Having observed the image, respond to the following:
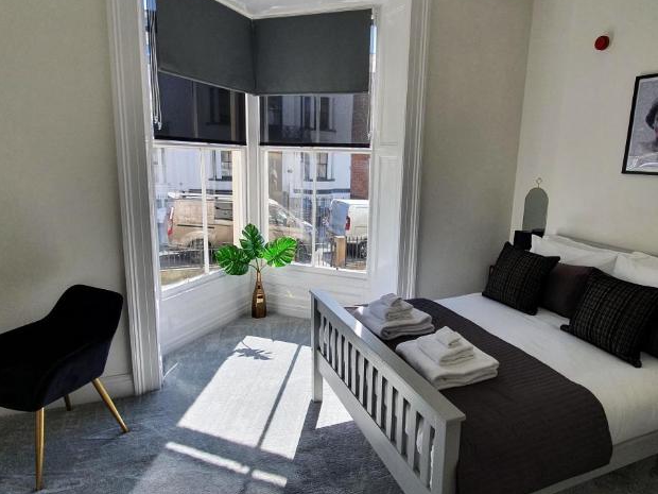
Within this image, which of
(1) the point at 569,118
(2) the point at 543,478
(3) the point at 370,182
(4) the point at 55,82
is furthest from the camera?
(3) the point at 370,182

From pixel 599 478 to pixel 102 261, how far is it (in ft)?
9.54

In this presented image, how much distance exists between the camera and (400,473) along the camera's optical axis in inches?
70.2

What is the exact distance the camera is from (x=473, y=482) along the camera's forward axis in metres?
1.49

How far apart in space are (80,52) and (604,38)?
10.1 ft

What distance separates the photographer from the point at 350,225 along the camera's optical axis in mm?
4037

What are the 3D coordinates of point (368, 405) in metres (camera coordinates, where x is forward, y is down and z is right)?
(2.06, 0.73, 0.19)

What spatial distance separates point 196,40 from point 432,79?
67.7 inches

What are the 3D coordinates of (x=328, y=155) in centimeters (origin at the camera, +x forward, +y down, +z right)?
(396, -80, 1)

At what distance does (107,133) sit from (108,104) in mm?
156

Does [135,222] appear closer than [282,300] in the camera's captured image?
Yes

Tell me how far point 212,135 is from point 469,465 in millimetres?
3058

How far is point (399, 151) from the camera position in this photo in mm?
3315

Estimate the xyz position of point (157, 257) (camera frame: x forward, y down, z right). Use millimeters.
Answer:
(2989, 69, -1104)

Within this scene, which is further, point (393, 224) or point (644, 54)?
point (393, 224)

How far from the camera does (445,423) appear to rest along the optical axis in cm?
144

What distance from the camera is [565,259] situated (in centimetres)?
283

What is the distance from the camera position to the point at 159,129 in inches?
126

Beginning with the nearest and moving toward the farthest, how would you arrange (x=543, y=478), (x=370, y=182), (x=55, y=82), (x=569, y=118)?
(x=543, y=478)
(x=55, y=82)
(x=569, y=118)
(x=370, y=182)

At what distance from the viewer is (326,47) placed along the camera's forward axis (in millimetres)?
3664

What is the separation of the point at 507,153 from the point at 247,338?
2568mm

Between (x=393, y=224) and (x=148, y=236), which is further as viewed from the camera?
(x=393, y=224)

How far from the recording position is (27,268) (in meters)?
2.59
